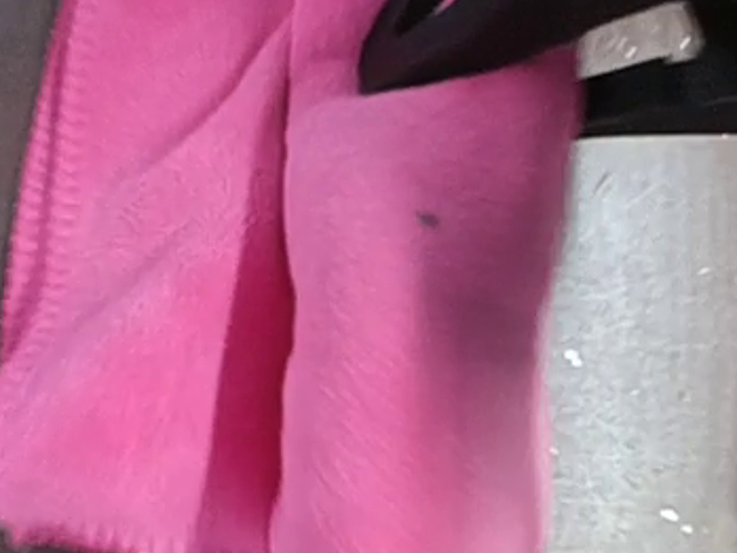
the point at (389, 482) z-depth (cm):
10.3
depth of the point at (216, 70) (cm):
16.0
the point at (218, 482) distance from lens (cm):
13.4
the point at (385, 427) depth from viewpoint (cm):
10.4
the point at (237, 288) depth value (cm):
14.1
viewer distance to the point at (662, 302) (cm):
17.8
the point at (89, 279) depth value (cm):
14.8
